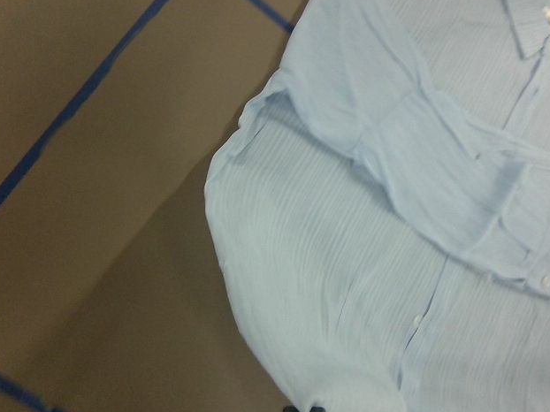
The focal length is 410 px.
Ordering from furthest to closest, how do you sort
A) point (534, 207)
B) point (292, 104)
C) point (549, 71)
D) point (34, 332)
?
point (549, 71)
point (534, 207)
point (292, 104)
point (34, 332)

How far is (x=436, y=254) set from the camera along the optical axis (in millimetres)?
442

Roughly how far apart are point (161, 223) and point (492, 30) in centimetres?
44.9

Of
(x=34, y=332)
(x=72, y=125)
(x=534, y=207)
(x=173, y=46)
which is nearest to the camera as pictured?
(x=34, y=332)

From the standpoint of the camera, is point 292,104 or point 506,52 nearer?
point 292,104

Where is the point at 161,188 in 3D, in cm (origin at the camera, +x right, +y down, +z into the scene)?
(-10.3, -1.6, 37.4)

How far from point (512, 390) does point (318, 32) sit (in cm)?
44.2

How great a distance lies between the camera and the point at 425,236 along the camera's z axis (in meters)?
0.441

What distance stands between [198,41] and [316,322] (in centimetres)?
29.3

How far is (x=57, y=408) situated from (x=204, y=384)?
0.120m

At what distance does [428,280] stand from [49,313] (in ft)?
1.193

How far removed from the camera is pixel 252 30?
41.4 cm

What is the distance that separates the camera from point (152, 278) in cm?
36.4

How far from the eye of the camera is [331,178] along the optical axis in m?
0.420

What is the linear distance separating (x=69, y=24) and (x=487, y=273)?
1.608 ft

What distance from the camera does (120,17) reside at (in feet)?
1.243

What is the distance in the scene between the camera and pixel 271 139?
40.8 centimetres

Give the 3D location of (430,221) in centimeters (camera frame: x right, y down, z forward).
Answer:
(16.7, 1.7, 44.3)

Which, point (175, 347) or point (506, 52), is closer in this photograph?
point (175, 347)

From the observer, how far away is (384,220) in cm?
43.2

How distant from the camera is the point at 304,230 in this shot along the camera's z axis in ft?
1.336

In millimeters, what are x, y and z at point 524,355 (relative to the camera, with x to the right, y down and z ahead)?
(281, 168, 458)

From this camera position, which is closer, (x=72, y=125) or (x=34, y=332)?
(x=34, y=332)
